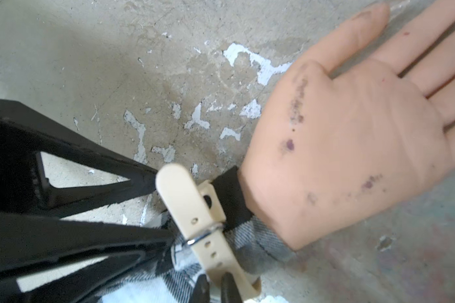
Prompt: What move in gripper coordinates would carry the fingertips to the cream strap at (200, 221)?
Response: left 0.2 inches, up 1.0 inches and forward 0.3 inches

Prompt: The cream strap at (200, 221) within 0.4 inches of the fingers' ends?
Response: no

